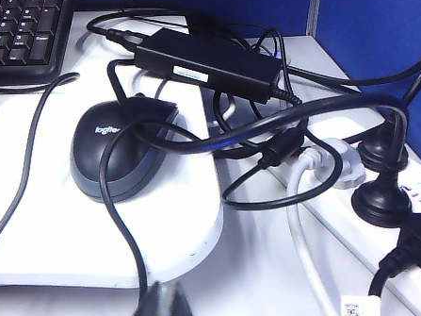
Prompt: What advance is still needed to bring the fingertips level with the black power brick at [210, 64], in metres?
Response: approx. 0.298 metres

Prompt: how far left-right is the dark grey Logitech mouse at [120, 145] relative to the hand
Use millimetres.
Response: left: 45 millimetres

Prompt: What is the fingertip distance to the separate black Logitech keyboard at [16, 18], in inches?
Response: approx. 16.1 inches

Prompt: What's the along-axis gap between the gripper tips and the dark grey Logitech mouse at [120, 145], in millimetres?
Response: approx. 147 millimetres

